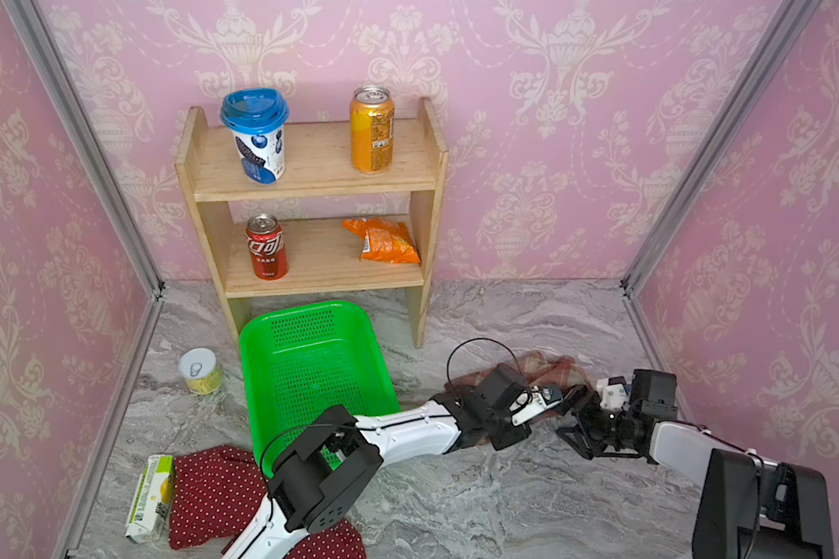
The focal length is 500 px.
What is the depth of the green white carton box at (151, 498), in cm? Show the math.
Opposite edges: (144, 544), (158, 453)
Actual size ≈ 15.0 cm
Size in the image = sqrt((158 - 144)^2 + (544 - 453)^2) = 92 px
Depth = focal length * actual size / size in the image = 500 * 15.0 / 92 = 81.5 cm
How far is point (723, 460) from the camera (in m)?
0.483
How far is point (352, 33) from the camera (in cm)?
82.5
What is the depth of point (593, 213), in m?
1.099
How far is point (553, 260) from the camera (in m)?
1.214
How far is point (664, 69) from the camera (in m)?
0.861
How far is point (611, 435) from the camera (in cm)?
80.0
